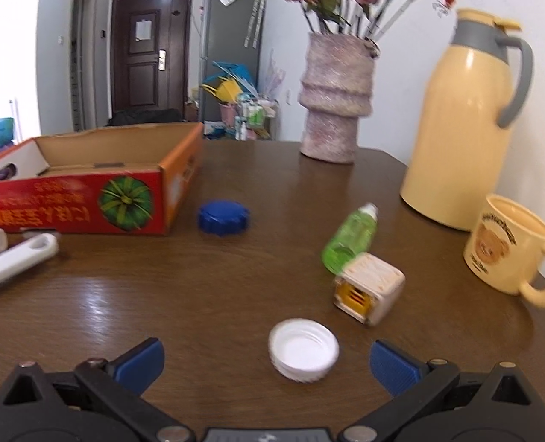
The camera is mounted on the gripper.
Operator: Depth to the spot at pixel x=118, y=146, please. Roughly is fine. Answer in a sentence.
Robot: It's 0.47 m away.
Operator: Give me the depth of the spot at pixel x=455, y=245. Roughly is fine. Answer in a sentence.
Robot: That's 0.35 m.
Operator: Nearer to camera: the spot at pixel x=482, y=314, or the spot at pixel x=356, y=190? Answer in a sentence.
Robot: The spot at pixel x=482, y=314 is nearer.
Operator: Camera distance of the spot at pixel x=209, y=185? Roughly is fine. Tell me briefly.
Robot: Somewhere near 0.43 m.
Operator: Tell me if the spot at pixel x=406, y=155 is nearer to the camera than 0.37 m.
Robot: No.
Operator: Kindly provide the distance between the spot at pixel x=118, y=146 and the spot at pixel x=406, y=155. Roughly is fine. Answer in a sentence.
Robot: The distance is about 0.66 m.
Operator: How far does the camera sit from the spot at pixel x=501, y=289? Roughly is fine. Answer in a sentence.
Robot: I'd estimate 0.27 m.
